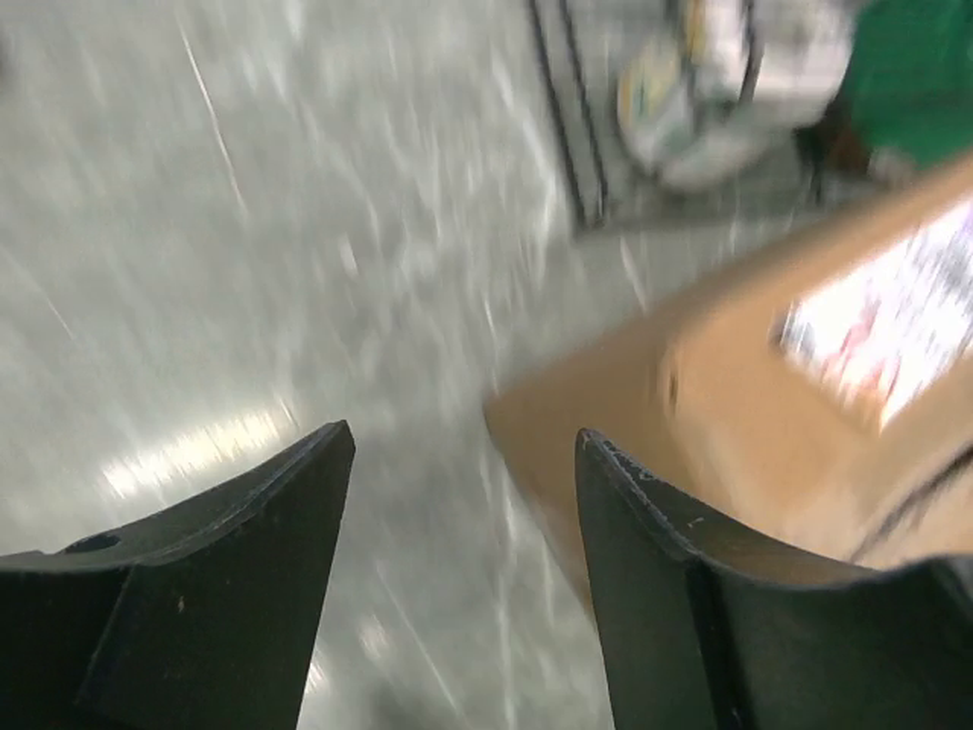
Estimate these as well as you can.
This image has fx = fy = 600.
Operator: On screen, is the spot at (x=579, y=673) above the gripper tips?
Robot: no
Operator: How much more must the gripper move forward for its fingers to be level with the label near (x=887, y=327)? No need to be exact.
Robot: ~7 cm
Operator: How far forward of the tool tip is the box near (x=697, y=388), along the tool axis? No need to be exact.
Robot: ~4 cm
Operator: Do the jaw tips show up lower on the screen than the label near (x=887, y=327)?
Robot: yes
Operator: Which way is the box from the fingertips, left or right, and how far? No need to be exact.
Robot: right by 7 cm
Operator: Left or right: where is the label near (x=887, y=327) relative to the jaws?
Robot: right
